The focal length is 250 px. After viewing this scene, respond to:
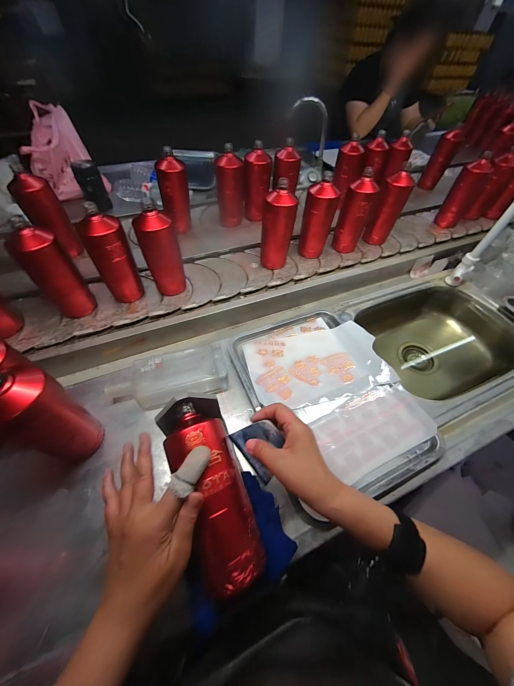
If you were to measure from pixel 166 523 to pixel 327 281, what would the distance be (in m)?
0.639

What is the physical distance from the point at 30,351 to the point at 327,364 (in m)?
0.625

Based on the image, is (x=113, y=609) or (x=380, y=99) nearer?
(x=113, y=609)

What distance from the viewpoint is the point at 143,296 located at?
2.101 feet

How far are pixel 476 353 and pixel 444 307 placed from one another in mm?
178

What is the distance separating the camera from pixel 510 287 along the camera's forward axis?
69.7cm

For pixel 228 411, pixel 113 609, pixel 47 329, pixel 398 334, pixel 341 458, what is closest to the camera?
pixel 113 609

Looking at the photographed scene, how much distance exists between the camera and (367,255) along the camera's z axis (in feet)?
2.523

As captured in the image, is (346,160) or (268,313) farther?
(346,160)

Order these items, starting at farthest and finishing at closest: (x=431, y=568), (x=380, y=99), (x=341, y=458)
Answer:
(x=380, y=99) → (x=341, y=458) → (x=431, y=568)

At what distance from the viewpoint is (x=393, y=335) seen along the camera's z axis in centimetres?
74.3

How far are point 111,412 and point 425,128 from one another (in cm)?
186.7

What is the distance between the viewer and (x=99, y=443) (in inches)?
17.24

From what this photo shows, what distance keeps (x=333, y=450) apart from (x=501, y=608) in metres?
0.234

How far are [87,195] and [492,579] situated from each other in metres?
1.300

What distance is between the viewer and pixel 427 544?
27.0cm

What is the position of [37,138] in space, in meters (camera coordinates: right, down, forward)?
(-0.791, -0.737, 0.914)

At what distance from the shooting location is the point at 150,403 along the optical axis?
0.468 m

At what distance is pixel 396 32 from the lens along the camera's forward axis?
1218 mm

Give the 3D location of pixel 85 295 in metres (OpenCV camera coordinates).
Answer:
(-0.392, -0.108, 0.579)

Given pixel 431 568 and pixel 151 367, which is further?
pixel 151 367

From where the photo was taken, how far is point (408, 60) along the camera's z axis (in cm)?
126.2

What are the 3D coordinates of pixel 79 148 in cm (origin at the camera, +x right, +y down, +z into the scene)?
(-64.5, -70.4, 91.9)
